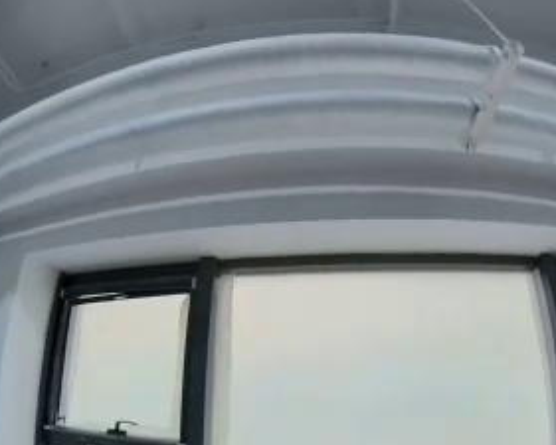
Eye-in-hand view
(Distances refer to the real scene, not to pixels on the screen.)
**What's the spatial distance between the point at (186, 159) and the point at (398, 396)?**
48.9 in

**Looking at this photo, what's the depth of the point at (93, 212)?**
Maybe 50.9 in.

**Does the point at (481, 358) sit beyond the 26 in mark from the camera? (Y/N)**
Y

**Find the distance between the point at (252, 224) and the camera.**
Looks like 44.4 in.

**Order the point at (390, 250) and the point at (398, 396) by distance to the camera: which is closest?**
The point at (398, 396), I think.

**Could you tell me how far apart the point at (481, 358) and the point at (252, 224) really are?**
Around 43.8 in, point to point.

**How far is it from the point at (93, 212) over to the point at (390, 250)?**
Roughly 52.6 in.

